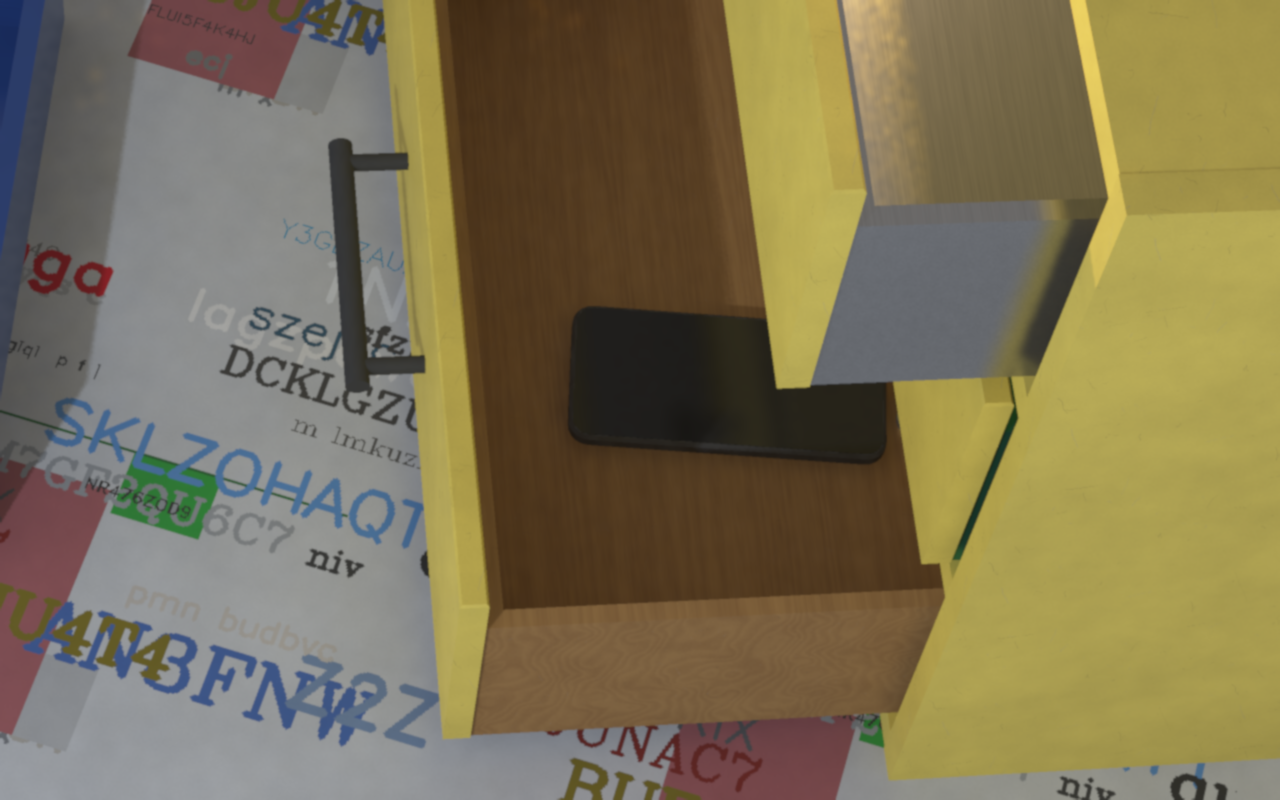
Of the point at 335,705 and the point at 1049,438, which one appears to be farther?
the point at 335,705

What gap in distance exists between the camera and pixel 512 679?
57.93 inches

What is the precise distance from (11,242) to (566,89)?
0.282 metres

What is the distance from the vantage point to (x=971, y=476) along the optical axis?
52.86 inches

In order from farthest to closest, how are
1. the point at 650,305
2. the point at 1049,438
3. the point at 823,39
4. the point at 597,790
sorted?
the point at 650,305 > the point at 597,790 > the point at 1049,438 > the point at 823,39

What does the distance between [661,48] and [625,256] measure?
121mm

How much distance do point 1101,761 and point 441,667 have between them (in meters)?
0.298

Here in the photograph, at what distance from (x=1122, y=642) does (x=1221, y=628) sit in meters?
0.041

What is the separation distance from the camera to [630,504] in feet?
5.179

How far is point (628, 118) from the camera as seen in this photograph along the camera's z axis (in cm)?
167.9

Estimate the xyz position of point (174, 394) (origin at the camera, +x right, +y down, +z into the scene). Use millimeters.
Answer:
(-214, -3, 1603)

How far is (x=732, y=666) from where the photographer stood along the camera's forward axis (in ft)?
4.865

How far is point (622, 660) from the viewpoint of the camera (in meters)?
1.466

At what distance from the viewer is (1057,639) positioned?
1429mm

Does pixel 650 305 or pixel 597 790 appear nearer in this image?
pixel 597 790

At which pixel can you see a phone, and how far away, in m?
(709, 391), 1.601 m

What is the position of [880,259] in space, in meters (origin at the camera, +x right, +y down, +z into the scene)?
(0.082, -0.048, 1.194)

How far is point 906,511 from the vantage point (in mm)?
1591
